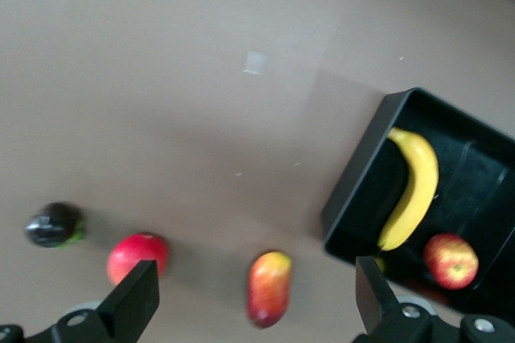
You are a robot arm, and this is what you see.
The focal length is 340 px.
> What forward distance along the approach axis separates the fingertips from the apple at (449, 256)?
12.2 in
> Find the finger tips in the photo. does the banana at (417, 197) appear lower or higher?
higher
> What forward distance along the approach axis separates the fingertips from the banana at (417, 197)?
12.7 in
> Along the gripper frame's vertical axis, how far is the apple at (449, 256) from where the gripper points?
down by 5.4 in
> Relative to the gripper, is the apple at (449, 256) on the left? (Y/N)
N
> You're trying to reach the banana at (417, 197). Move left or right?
right
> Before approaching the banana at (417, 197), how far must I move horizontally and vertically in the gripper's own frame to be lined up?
right by 8.3 in, down by 2.1 in
